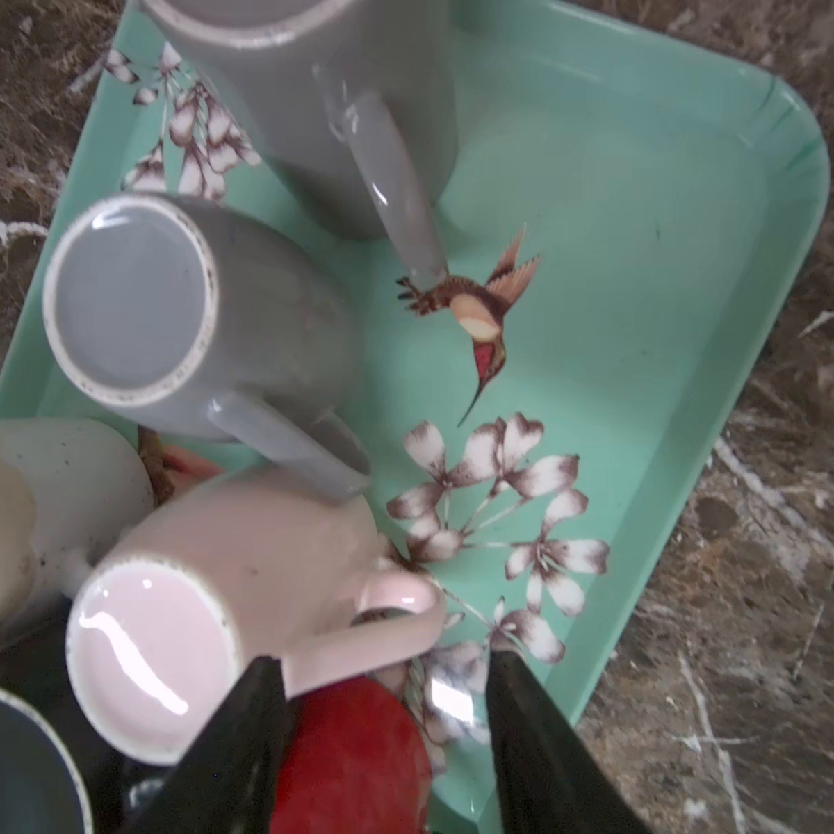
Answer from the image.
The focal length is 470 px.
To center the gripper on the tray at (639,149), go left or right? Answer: Right, that's it.
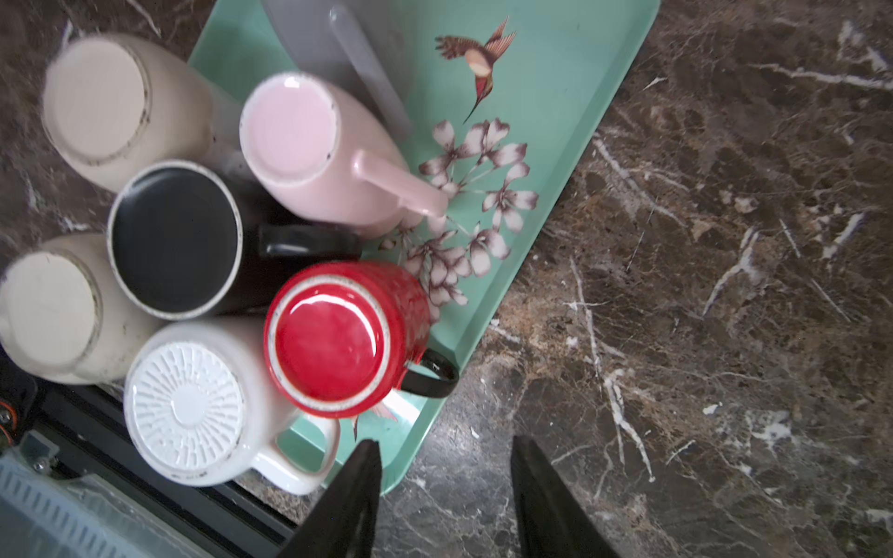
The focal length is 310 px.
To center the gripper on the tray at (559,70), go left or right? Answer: Right, that's it.
